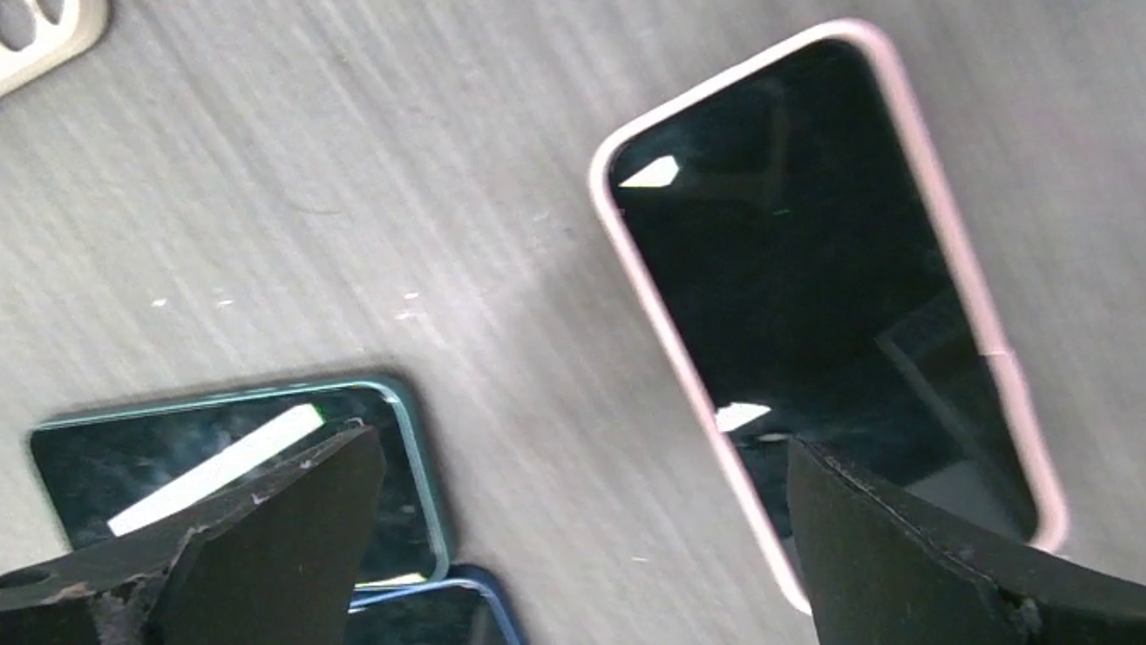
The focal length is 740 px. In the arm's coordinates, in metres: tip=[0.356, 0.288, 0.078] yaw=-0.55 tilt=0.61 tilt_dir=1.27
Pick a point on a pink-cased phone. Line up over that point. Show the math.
Pink-cased phone: pixel (822, 280)
Going straight down, the gripper lands at: (622, 363)
Gap right in the picture ≈ 0.052 m
Gap up in the picture ≈ 0.026 m
Picture right, in the arm's axes = (cos(yaw), sin(yaw)) = (cos(-0.55), sin(-0.55)) = (0.853, -0.523)
Picture up, in the arm's axes = (-sin(yaw), cos(yaw)) = (0.523, 0.853)
Move = gap right × picture right + gap up × picture up = 0.052 × (0.853, -0.523) + 0.026 × (0.523, 0.853) = (0.058, -0.005) m
Target = tip + move = (0.356, 0.288) + (0.058, -0.005) = (0.414, 0.283) m
Distance to move = √(0.058² + (-0.005)²) = 0.058 m
Already lined up (within 0.02 m)? 0.058 ≥ 0.02, so no
